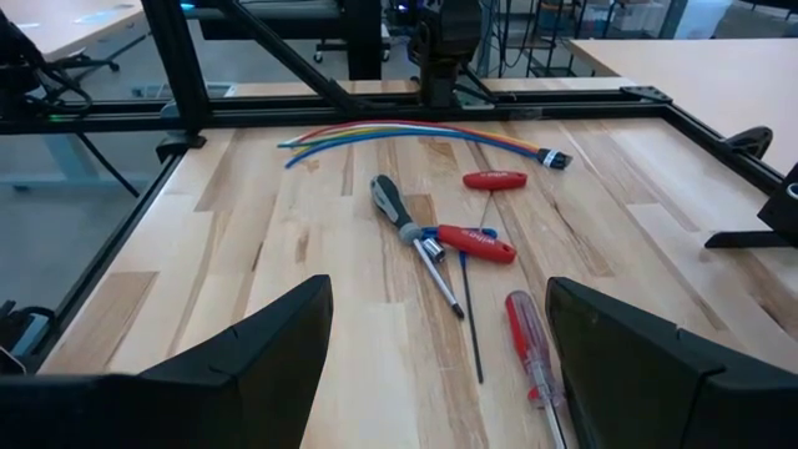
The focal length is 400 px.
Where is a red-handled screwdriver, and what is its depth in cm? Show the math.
Position in the image: (469, 241)
Endpoints: (438, 227), (512, 259)
Size in pixels = sqrt((512 - 438)^2 + (259 - 227)^2) = 81 px
True size ≈ 7.8 cm
Distance from the camera = focal length * true size / size in pixels = 400 * 7.8 / 81 = 38.5 cm
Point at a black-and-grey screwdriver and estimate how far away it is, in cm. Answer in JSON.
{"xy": [387, 195], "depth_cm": 43.2}
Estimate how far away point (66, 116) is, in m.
0.590
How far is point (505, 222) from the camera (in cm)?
43.9
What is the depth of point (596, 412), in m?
0.084
